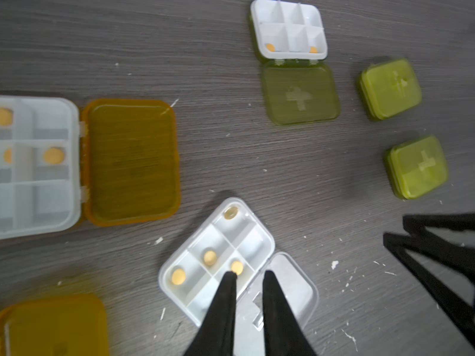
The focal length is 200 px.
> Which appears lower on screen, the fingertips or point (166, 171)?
the fingertips
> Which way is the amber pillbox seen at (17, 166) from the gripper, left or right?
left
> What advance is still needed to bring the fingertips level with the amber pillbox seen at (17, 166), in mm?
62 millimeters
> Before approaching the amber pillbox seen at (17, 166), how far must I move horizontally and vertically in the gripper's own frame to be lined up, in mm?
left 158 millimeters; up 29 millimeters
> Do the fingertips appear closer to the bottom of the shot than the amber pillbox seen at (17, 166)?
yes
